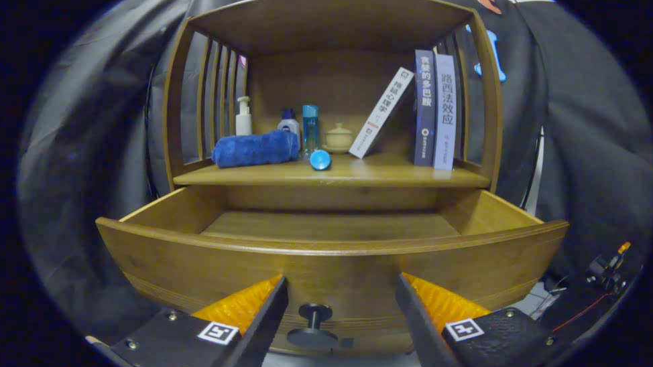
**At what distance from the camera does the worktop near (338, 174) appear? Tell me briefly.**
Depth: 31.8 centimetres.

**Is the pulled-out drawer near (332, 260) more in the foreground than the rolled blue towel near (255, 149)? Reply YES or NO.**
YES.

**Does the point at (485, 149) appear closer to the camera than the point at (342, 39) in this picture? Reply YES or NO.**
YES.

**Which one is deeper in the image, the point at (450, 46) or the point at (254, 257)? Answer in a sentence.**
The point at (450, 46) lies farther out.

